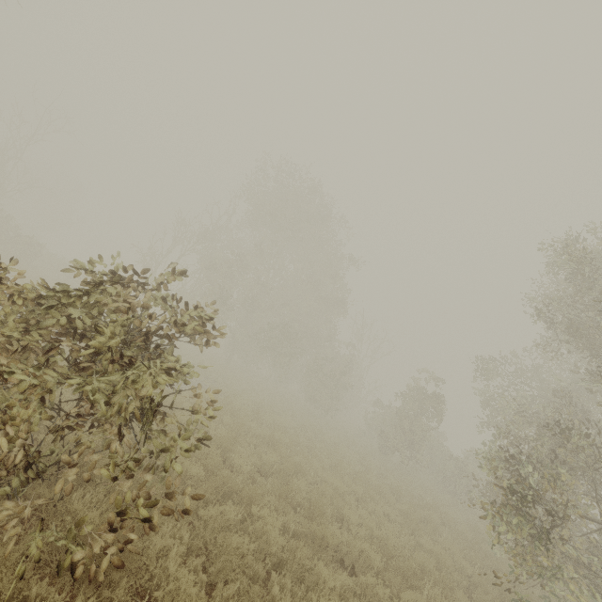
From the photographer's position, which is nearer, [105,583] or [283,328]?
[105,583]

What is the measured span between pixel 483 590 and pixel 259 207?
24195 millimetres

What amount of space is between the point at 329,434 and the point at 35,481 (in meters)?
15.0

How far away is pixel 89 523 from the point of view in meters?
3.79

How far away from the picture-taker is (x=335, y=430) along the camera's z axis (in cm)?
1936

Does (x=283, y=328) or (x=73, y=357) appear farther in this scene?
(x=283, y=328)

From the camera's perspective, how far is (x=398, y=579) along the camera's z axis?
618cm

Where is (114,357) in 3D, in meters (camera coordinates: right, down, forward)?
(-2.26, 0.69, 3.64)

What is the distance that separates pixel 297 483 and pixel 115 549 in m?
5.71

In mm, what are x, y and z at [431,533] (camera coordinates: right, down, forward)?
(4372, 7813, 10102)

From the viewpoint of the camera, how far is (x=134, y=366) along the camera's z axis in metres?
3.64

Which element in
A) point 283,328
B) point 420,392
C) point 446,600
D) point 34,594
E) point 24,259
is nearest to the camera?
point 34,594

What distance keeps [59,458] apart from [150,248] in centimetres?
2225

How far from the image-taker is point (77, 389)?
322cm

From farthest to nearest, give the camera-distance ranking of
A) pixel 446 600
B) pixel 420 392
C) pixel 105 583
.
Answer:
1. pixel 420 392
2. pixel 446 600
3. pixel 105 583

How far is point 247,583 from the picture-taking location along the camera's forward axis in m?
4.32

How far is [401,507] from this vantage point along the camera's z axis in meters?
10.8

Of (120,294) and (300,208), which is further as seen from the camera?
(300,208)

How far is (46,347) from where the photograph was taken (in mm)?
4039

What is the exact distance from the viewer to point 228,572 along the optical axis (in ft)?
14.5

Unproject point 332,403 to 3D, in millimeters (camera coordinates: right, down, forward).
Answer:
(2373, 7758, 22672)

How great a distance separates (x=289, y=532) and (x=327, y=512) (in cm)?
182
